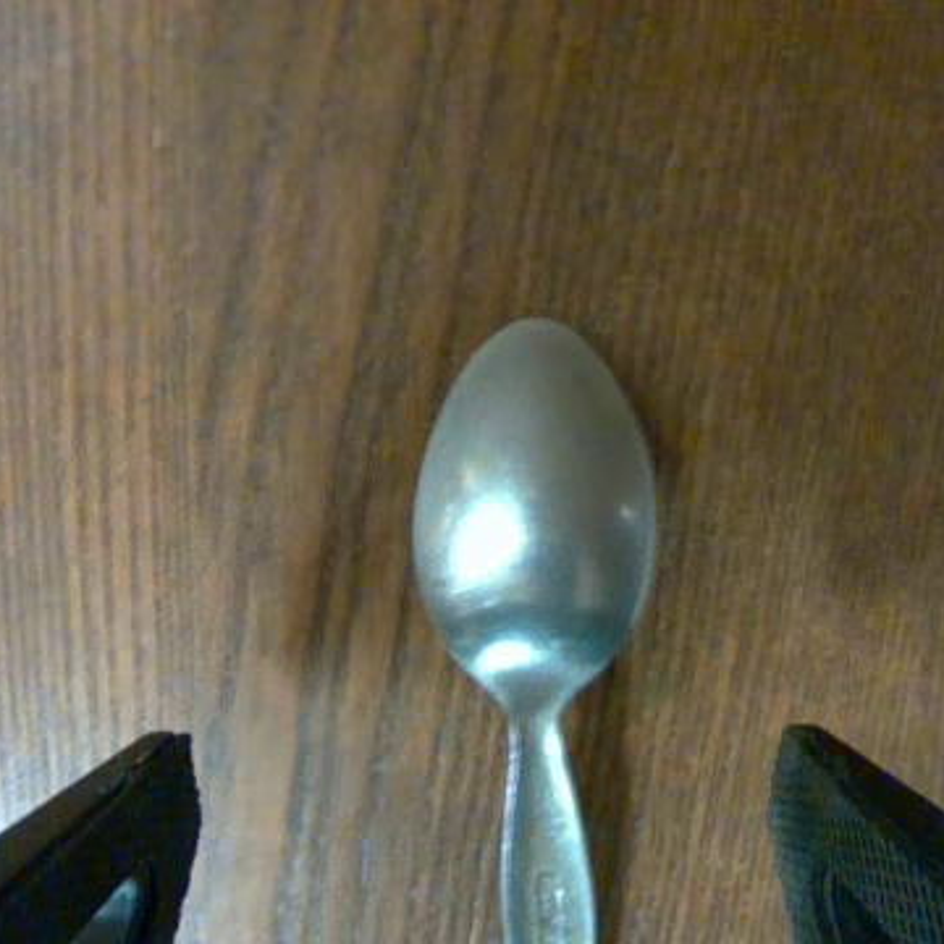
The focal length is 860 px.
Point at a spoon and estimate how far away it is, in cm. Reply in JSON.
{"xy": [536, 486], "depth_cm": 10.0}
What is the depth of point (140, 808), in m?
0.08
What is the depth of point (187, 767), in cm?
9.5
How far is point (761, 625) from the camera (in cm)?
11.5
